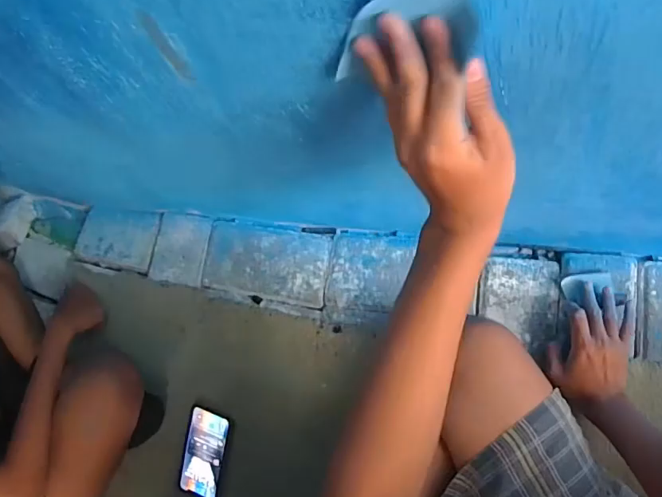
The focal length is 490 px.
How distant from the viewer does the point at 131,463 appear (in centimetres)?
69.7

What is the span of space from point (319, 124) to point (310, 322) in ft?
1.12

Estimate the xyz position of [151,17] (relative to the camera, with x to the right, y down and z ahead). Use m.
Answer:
(-0.144, -0.162, 0.320)

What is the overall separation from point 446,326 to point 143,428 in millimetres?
596

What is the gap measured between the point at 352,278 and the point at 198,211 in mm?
282

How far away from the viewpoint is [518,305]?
0.60 metres

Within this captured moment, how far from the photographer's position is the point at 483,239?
0.32 metres

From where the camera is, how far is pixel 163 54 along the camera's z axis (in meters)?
0.37

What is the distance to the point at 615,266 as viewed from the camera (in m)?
0.56

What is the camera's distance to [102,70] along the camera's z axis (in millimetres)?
409

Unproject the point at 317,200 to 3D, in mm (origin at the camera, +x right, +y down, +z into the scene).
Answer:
(-18, -60, 621)

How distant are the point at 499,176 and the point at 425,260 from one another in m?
0.08

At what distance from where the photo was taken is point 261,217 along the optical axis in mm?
758

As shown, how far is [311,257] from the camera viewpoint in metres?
0.71

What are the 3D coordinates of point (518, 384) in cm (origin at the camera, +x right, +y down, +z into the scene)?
(18.1, 14.0, 45.2)

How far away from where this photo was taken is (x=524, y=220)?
573mm
